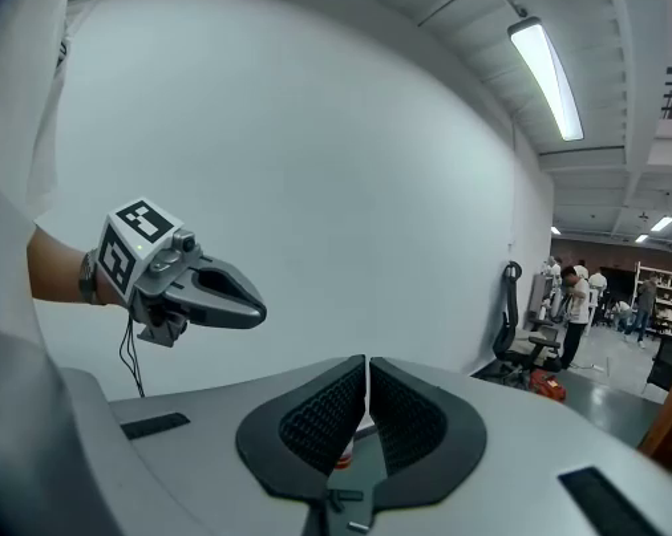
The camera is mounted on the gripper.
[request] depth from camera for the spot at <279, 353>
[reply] 76.0 centimetres
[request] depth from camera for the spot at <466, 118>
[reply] 93.9 centimetres
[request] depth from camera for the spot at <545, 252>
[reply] 204.6 centimetres
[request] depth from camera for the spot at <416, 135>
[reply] 82.1 centimetres
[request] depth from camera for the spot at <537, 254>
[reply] 184.1 centimetres
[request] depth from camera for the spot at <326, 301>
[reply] 79.9 centimetres
